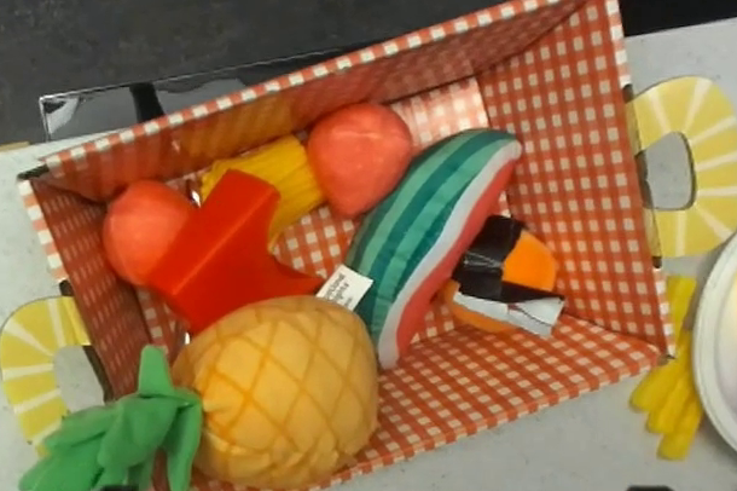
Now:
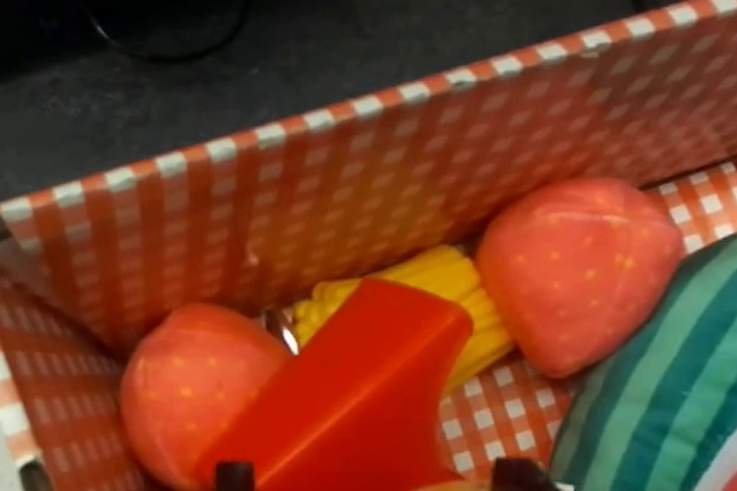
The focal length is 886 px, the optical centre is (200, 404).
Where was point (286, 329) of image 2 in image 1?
[194, 191]
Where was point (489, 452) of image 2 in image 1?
[313, 257]
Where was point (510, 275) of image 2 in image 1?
[319, 163]
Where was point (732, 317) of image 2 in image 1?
[434, 191]
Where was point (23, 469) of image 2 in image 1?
[60, 284]
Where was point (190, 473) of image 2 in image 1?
[141, 279]
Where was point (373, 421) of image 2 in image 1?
[231, 254]
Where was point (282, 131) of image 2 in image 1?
[180, 120]
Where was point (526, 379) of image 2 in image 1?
[336, 214]
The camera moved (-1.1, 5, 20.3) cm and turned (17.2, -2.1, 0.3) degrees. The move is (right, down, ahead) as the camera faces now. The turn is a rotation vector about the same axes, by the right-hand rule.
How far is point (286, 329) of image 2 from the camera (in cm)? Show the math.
In image 1: (194, 191)
Lens distortion: small
Corrected for the turn = (194, 191) rotated by (-17.2, 2.1, -0.3) degrees = (226, 461)
Shift in y = 461 - 329 = 132 px
Pixels from centre = 461 - 404 = 57 px
Depth = (focal length · move down - pixels from centre · move ahead) / shift = (886 · 5 - 57 · 20.3) / 132 = (4430 - 1157.1) / 132 = 3272.9 / 132 = 24.8 cm
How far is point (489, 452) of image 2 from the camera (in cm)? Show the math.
In image 1: (313, 257)
Lens distortion: small
Corrected for the turn = (313, 257) rotated by (-17.2, 2.1, -0.3) degrees = (346, 524)
Shift in x = 346 - 489 = -143 px
Pixels from centre = 346 - 200 = 146 px
Depth = (focal length · move right - pixels from centre · move ahead) / shift = (886 · (-1.1) - 146 · 20.3) / (-143) = (-974.6 - 2963.8) / (-143) = -3938.4 / (-143) = 27.5 cm
